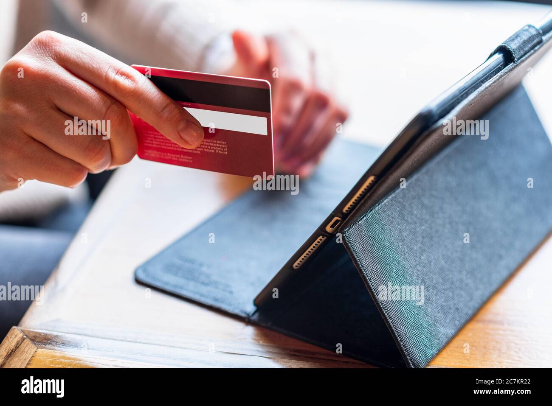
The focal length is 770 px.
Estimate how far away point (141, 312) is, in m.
0.480
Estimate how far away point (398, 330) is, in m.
0.422
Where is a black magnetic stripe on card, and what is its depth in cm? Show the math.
Pixel: (215, 93)
Opposite edges: (149, 79), (270, 102)
Apparent size = √((270 - 149)² + (102 - 79)²) = 123 px
Physical size ≈ 6.7 cm
Distance = focal length · physical size / apparent size = 770 · 6.7 / 123 = 41.9 cm
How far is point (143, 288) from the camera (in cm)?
50.0
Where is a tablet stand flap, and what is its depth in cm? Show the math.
Pixel: (254, 235)
Opposite edges: (168, 292), (377, 151)
Apparent size = √((377 - 168)² + (292 - 151)²) = 252 px
Physical size ≈ 17.6 cm
Distance = focal length · physical size / apparent size = 770 · 17.6 / 252 = 53.8 cm
